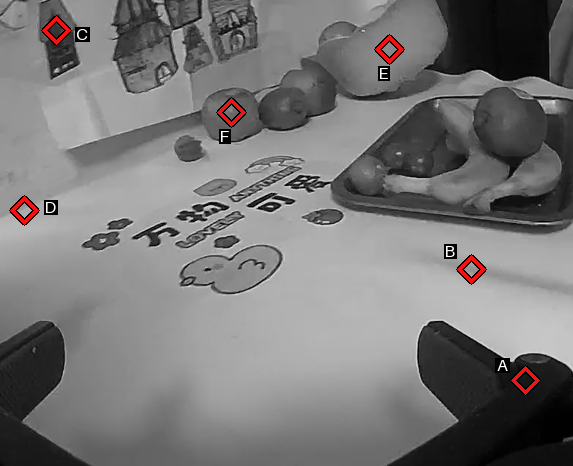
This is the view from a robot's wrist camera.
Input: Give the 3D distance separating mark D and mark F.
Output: 249 millimetres.
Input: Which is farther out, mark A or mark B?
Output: Mark B.
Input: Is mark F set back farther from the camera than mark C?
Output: Yep.
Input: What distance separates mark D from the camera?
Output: 498 millimetres.
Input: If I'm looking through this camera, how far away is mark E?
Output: 642 millimetres.
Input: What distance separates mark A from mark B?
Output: 259 millimetres.
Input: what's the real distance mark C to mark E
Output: 389 millimetres.
